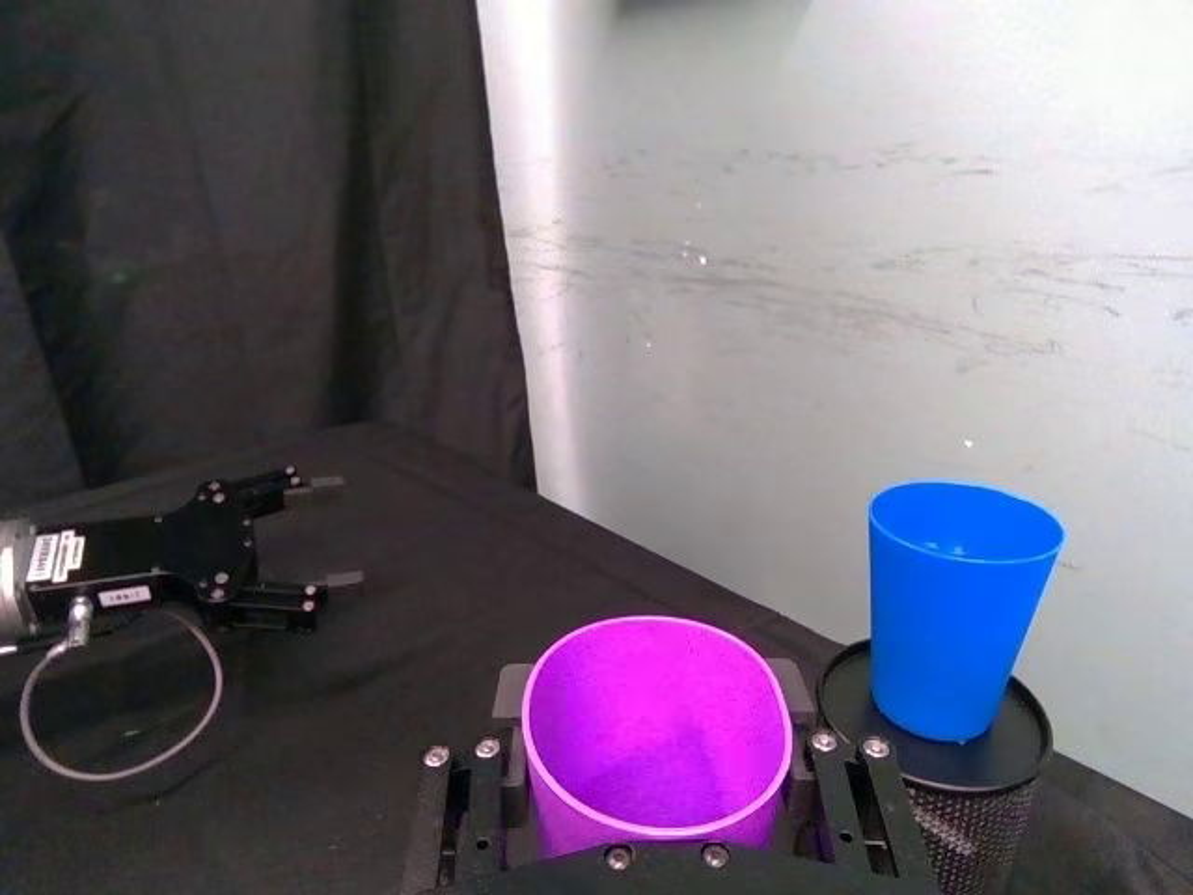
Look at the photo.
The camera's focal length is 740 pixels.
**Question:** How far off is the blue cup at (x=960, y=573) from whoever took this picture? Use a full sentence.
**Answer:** The blue cup at (x=960, y=573) lies at roughly 23.3 centimetres from the camera.

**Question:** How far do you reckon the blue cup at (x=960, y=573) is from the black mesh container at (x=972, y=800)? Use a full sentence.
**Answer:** The 3D distance between the blue cup at (x=960, y=573) and the black mesh container at (x=972, y=800) comes to 8.1 centimetres.

